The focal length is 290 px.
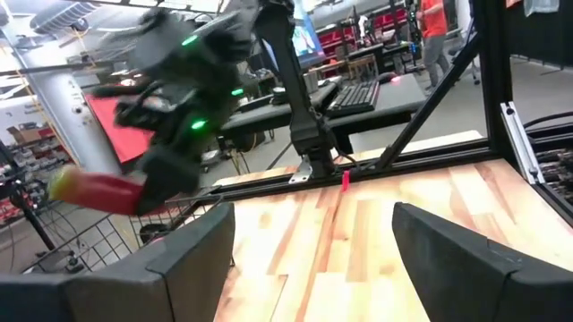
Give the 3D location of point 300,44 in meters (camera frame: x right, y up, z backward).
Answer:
(0.054, 0.563, -1.363)

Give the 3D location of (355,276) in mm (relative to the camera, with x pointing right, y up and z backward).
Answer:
(90, -152, -387)

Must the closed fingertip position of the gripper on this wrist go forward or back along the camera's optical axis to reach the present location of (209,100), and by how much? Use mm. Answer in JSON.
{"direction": "forward", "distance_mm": 221}

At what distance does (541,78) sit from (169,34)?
4.543 meters

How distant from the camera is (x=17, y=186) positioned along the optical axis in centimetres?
250.9

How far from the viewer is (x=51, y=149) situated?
4.940 metres

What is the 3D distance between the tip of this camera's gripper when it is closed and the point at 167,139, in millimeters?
261

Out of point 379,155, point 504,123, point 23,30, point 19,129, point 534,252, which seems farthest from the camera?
point 19,129

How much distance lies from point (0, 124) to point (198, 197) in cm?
556.4

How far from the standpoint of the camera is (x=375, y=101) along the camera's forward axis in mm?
1018

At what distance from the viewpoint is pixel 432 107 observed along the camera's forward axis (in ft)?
1.773

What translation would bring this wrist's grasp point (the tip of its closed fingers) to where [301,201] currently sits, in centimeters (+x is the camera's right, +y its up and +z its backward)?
(1.7, -6.5, -53.5)

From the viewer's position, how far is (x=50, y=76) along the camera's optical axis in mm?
4880

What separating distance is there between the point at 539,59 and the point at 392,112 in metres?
4.269

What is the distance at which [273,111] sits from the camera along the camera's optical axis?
104.7cm

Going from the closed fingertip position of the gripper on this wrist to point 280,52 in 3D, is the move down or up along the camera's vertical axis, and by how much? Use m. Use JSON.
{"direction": "up", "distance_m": 0.234}

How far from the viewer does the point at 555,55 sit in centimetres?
343.5

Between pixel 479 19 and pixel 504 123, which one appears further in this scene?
pixel 504 123

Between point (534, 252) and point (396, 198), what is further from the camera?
point (396, 198)

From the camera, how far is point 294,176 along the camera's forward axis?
729 mm

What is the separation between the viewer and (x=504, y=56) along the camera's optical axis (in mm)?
478

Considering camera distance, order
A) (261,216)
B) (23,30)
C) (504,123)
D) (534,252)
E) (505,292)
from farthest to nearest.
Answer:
1. (23,30)
2. (261,216)
3. (504,123)
4. (534,252)
5. (505,292)

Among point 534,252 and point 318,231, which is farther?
point 318,231

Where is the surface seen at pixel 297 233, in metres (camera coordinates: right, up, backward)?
(0.016, -0.127, -0.532)

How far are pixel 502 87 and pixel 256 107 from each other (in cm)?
92.8

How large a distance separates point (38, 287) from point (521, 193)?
0.556 metres

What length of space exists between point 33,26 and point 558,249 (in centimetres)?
604.8
